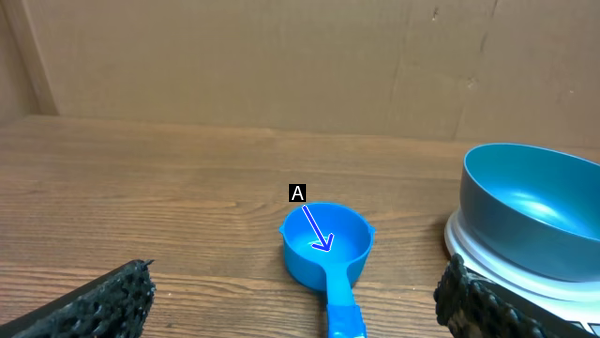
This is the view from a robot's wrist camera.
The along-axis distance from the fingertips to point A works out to 18.9 cm.
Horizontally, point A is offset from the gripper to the right.
